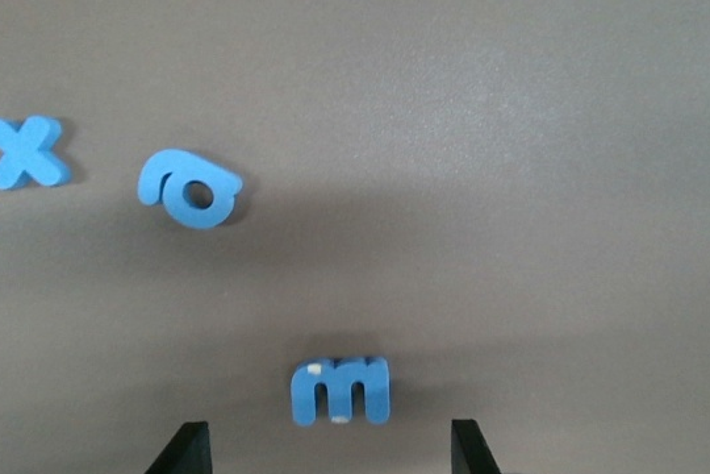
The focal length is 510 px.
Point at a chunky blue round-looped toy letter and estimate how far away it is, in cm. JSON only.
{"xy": [166, 178], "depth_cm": 18.0}
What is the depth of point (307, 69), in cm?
17.9
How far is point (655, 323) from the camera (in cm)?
19.2
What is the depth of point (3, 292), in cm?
18.8
